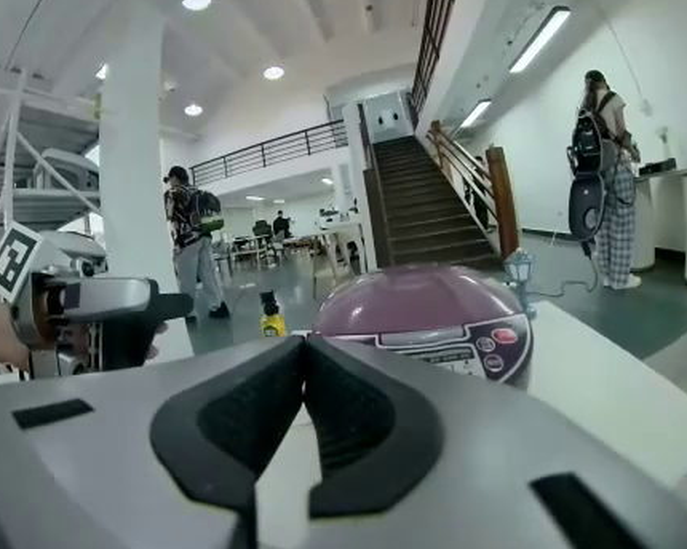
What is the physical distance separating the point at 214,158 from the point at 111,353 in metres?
8.657

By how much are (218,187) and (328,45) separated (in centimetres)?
584.6

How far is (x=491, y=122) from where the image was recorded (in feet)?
12.669

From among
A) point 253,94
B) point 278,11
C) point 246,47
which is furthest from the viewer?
point 253,94

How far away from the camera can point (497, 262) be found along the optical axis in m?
2.542

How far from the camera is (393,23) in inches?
178.16

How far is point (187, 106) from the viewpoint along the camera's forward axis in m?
5.673

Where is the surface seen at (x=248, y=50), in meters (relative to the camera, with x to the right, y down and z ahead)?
(-2.511, -6.106, 4.463)

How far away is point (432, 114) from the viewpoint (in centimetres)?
367.1

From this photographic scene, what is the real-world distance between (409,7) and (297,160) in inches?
214.38

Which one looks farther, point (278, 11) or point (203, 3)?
point (278, 11)

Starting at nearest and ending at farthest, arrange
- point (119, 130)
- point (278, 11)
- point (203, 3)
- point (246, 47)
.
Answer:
1. point (119, 130)
2. point (203, 3)
3. point (278, 11)
4. point (246, 47)

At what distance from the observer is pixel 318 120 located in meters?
6.170

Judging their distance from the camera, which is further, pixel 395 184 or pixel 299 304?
pixel 395 184

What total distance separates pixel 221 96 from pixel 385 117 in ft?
19.217

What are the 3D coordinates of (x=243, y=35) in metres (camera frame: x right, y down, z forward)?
(-2.425, -5.994, 3.876)

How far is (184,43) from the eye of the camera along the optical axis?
3.414 meters

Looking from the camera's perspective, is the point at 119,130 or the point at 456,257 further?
the point at 456,257

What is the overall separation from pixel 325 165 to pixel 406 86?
3.963 m

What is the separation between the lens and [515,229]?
227.0cm

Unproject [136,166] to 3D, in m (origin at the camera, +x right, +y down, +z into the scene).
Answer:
(-0.986, -0.472, 0.817)

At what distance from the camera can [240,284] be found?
4.052 meters

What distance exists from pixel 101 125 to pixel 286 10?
6275mm
